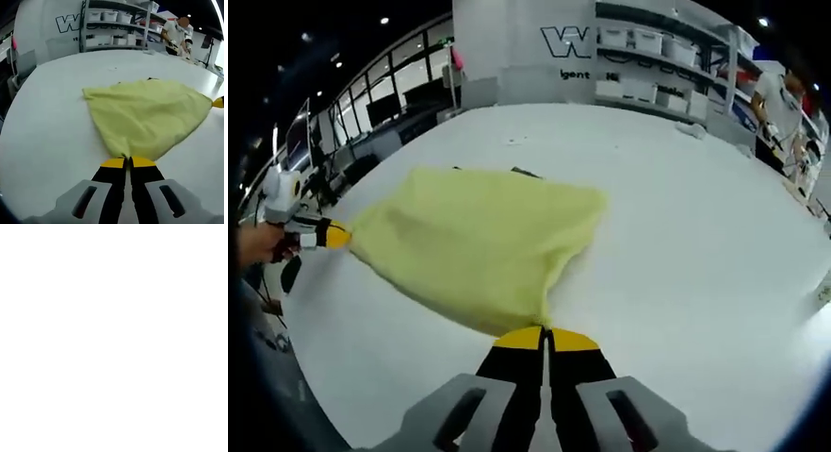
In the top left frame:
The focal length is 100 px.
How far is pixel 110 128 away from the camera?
15.8 cm

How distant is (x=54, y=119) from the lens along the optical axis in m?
0.19

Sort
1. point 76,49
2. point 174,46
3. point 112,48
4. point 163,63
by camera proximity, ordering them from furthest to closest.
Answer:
1. point 112,48
2. point 76,49
3. point 174,46
4. point 163,63

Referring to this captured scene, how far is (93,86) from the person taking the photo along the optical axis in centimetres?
28.1

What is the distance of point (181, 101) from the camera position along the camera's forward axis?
192 mm

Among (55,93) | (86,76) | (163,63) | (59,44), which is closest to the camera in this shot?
(55,93)

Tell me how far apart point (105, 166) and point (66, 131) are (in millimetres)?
113

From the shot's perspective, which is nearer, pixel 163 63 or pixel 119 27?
pixel 163 63

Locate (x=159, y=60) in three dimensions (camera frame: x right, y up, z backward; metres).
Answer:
(0.359, 0.405, -0.635)

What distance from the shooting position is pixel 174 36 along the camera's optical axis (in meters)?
1.05

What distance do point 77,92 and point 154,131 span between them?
22.0cm

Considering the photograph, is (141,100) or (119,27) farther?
(119,27)

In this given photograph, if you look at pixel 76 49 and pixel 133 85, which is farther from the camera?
pixel 76 49

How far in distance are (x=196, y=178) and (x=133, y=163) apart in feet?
0.40

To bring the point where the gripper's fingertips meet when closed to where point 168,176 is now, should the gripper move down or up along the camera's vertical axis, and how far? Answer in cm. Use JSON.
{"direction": "down", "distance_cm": 4.3}

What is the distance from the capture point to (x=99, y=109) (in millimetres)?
193

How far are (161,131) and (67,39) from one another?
2571 mm

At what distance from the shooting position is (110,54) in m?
0.67

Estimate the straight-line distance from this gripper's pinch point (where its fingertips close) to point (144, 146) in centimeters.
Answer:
2.8

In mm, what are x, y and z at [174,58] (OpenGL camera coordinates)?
(755, 682, -923)

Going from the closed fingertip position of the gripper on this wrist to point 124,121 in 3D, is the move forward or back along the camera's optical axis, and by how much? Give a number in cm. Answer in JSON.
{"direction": "forward", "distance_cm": 3.9}

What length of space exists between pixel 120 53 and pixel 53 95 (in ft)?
2.24

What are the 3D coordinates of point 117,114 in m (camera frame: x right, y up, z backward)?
(0.010, -0.004, -0.173)

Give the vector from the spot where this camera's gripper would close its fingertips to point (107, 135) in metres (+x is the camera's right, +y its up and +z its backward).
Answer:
(-0.025, 0.015, -0.028)

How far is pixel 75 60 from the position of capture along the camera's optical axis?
22.56 inches

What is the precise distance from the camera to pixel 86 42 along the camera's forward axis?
5.228 ft

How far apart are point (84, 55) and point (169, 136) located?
2.579 ft
